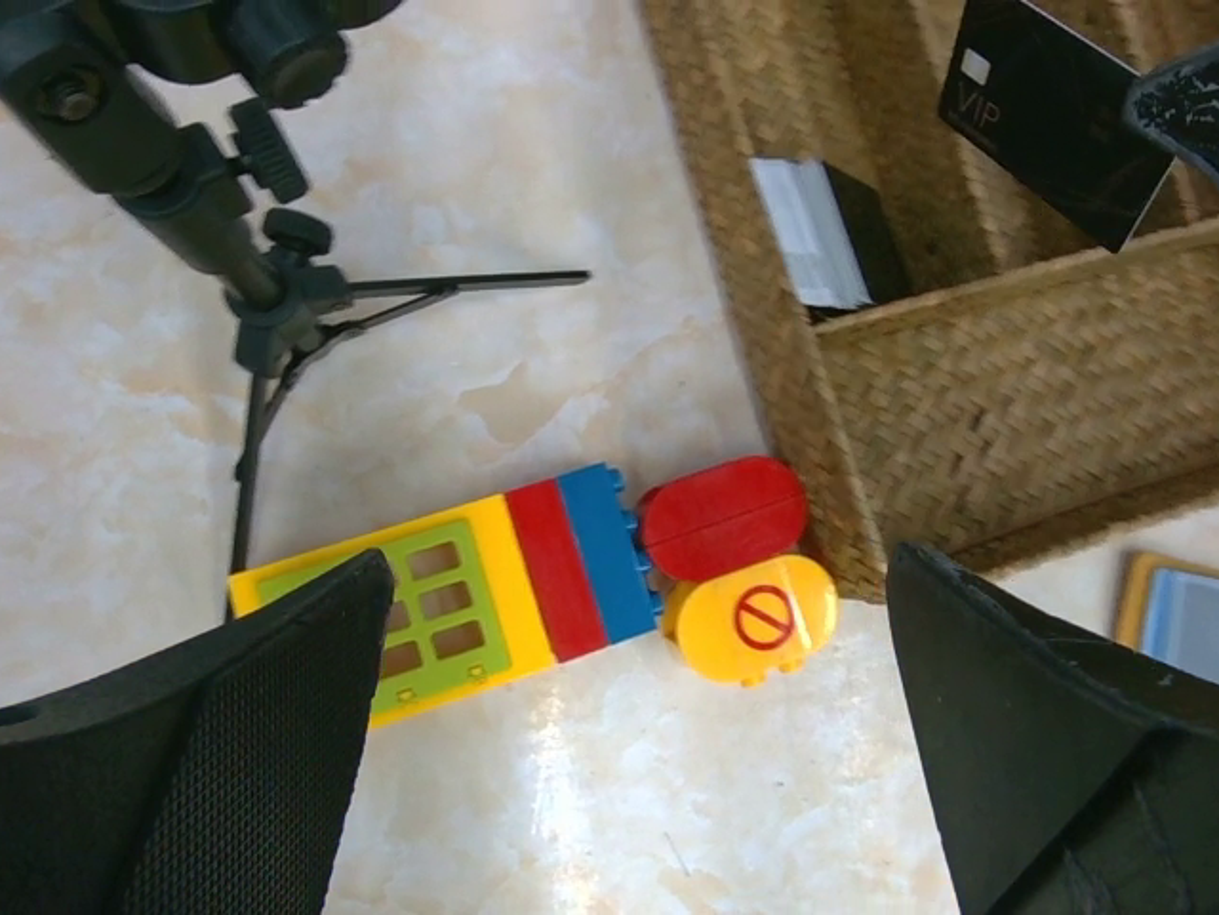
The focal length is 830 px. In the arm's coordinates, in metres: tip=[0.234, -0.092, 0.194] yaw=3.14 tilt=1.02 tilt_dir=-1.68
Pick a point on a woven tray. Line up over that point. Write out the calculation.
Woven tray: pixel (1086, 389)
Where the gripper would land: (574, 570)
Error right in the picture: about 0.231 m
Error up in the picture: about 0.081 m
Picture right, in the arm's axes = (cos(yaw), sin(yaw)) = (cos(3.14), sin(3.14)) = (-1.000, 0.002)
Picture up, in the arm's axes = (-sin(yaw), cos(yaw)) = (-0.002, -1.000)
Move = error right * picture right + error up * picture up = 0.231 * (-1.000, 0.002) + 0.081 * (-0.002, -1.000) = (-0.231, -0.081) m
Goal = tip + move = (0.234, -0.092) + (-0.231, -0.081) = (0.003, -0.173) m
Distance to move = sqrt((-0.231)^2 + (-0.081)^2) = 0.245 m
Lined up before moving (within 0.02 m)? 0.245 >= 0.02, so no
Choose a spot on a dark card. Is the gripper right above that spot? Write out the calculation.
Dark card: pixel (1037, 86)
Where the gripper would land: (574, 570)
Error right in the picture: about 0.134 m
Error up in the picture: about 0.148 m
Picture right, in the arm's axes = (cos(yaw), sin(yaw)) = (cos(3.14), sin(3.14)) = (-1.000, 0.002)
Picture up, in the arm's axes = (-sin(yaw), cos(yaw)) = (-0.002, -1.000)
Move = error right * picture right + error up * picture up = 0.134 * (-1.000, 0.002) + 0.148 * (-0.002, -1.000) = (-0.134, -0.148) m
Goal = tip + move = (0.234, -0.092) + (-0.134, -0.148) = (0.100, -0.240) m
Distance to move = sqrt((-0.134)^2 + (-0.148)^2) = 0.200 m
Lined up (within 0.02 m)? 0.200 >= 0.02, so no
